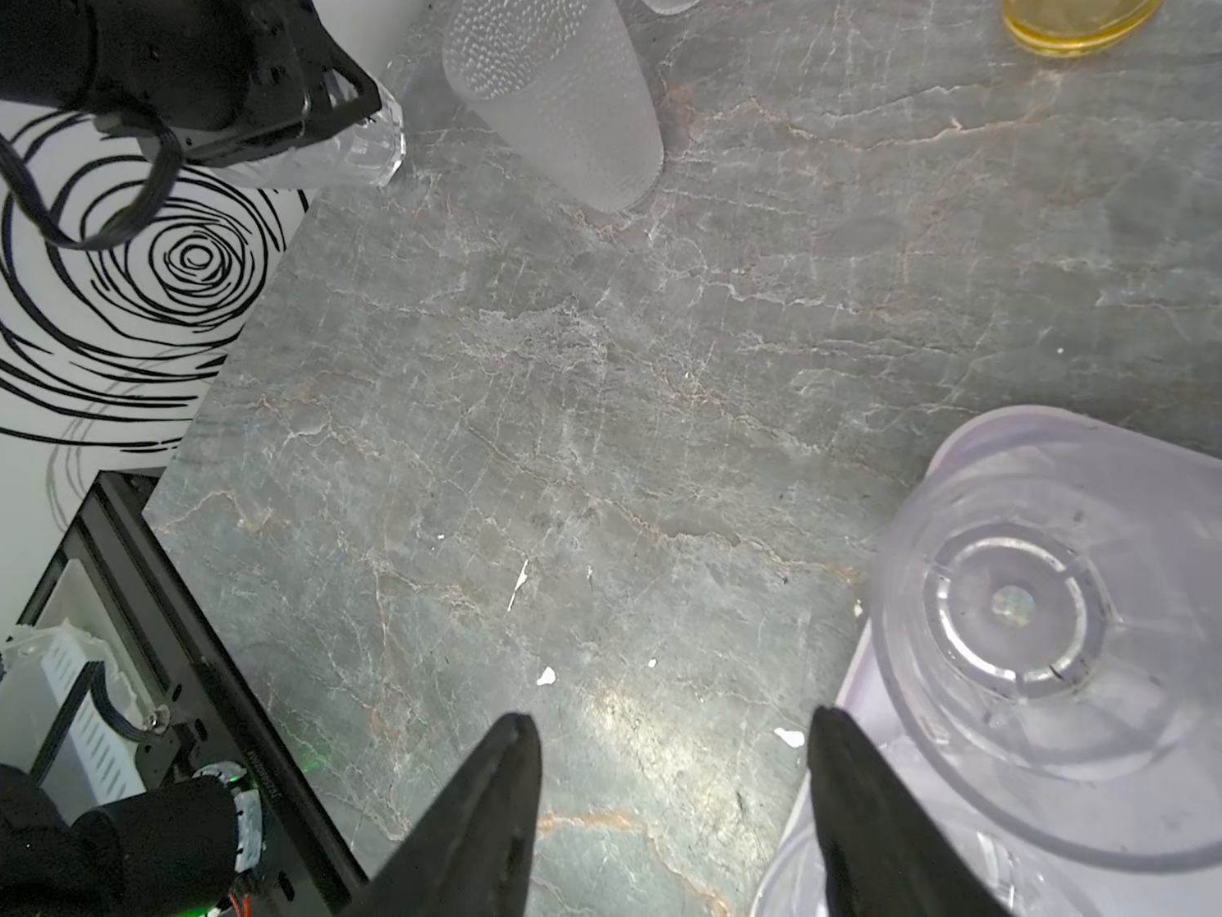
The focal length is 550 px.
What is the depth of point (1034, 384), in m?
0.214
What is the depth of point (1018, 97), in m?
0.239
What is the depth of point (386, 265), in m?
0.378
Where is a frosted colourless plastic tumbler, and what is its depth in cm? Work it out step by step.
Position in the image: (559, 65)
Edge pixels: (477, 113), (632, 48)
Size in pixels = √((632 − 477)² + (113 − 48)²) = 168 px
Real size ≈ 7.1 cm
Depth = focal length × real size / size in pixels = 550 × 7.1 / 168 = 23.2 cm
